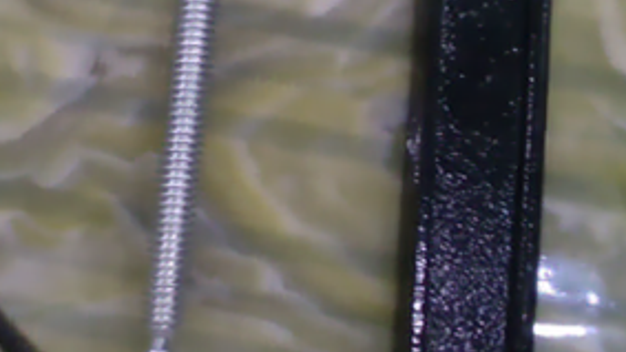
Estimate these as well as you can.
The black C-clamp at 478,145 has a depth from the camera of 0.350 meters.
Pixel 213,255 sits 0.349 meters from the camera.
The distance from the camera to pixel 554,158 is 0.366 meters.
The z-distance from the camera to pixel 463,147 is 0.349 meters.
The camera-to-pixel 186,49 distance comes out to 0.332 meters.
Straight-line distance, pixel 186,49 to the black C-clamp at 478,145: 0.105 meters.
